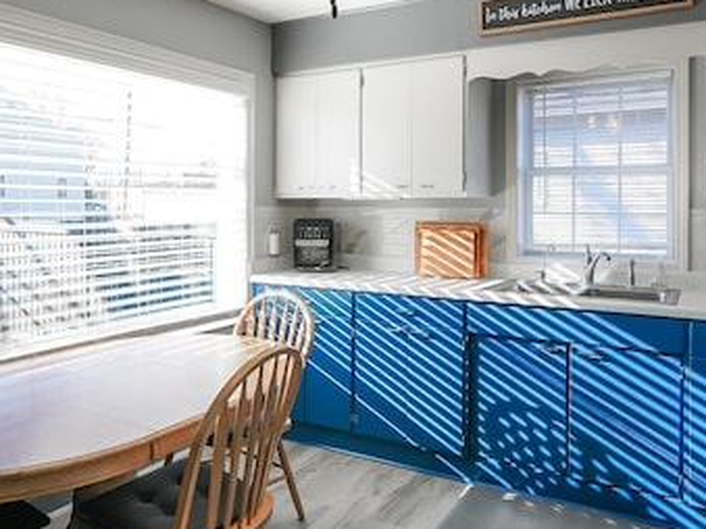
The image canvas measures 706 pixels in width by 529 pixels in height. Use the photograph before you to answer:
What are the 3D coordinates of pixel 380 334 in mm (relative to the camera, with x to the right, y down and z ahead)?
(149, 372, 3347)

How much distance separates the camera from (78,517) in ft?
6.27

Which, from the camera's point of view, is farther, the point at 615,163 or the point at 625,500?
the point at 615,163

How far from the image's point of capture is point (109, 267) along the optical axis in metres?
3.05

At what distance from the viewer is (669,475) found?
8.68ft

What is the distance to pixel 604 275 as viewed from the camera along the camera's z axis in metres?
3.24

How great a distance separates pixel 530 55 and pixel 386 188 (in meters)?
1.10

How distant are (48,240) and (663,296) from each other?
112 inches

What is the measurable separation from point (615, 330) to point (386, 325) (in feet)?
3.80

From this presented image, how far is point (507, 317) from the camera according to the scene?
298 centimetres

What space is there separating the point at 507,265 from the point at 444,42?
1.34 meters

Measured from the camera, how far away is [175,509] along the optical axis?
75.2 inches

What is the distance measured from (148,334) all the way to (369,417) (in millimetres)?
1259

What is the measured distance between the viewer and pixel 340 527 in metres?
2.73

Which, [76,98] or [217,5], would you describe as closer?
[76,98]

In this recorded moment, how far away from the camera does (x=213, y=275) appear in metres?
3.75

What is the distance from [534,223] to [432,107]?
0.91 metres

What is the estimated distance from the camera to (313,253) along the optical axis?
400 cm

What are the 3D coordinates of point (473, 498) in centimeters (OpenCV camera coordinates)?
(58, 111, 298)

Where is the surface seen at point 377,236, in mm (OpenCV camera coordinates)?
(167, -191, 4020)

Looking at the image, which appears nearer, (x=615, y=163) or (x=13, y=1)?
(x=13, y=1)
